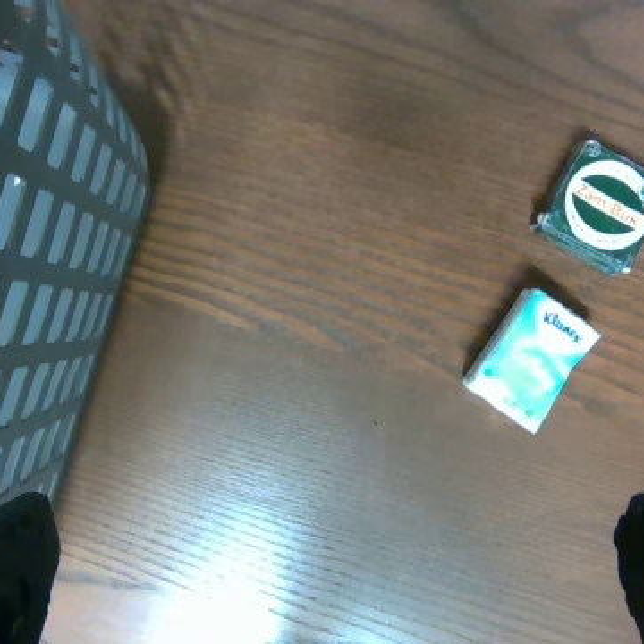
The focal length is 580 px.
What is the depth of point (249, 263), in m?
0.39
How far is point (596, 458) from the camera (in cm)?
37.6
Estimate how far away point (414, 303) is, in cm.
38.2
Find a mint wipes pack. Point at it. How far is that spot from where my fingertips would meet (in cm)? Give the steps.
Where the fingertips would meet: pixel (326, 528), depth ≈ 9.5 cm
Mint wipes pack: pixel (544, 340), depth ≈ 34.8 cm
Ahead = object depth - fingertip depth = 34.8 - 9.5 = 25.3 cm
Right of the fingertips ≈ 12.8 cm
Down from the fingertips ≈ -2.3 cm
Straight-line distance = √(ahead² + right² + down²) = √(25.3² + 12.8² + (-2.3)²) = 28.4 cm
